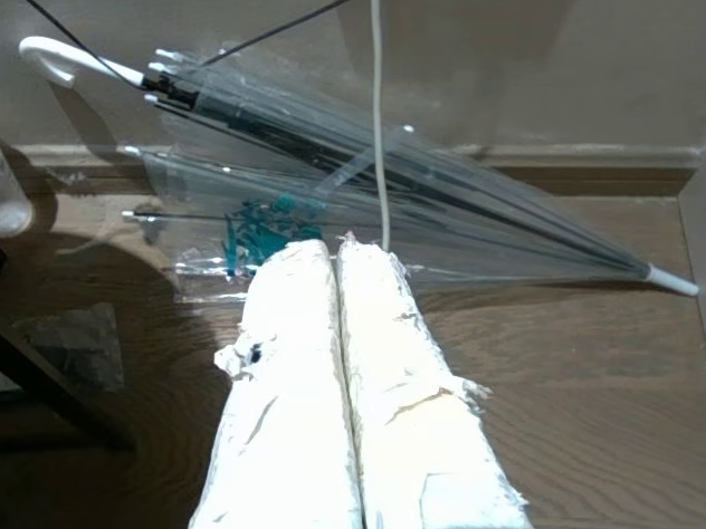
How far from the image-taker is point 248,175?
69.8cm

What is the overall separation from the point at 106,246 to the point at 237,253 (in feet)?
0.712

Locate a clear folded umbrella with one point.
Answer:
[444, 186]

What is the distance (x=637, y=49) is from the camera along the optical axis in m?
0.684

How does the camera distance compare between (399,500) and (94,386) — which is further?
(94,386)

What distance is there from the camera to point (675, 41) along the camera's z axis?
673 millimetres

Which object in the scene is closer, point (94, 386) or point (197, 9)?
point (197, 9)

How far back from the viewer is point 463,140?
803 millimetres

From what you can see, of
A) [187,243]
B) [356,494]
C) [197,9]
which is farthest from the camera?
[187,243]

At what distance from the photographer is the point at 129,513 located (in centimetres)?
71.3

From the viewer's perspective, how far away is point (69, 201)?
879 millimetres

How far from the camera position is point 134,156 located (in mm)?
836

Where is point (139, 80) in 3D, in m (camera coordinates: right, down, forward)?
(-0.202, -0.172, 0.666)

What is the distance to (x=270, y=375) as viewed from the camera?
8.7 cm

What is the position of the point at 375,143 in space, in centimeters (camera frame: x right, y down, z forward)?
(1.8, -11.1, 68.0)

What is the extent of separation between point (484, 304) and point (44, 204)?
1.801 ft

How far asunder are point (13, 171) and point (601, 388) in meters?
0.720

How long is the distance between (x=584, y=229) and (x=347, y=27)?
335 mm
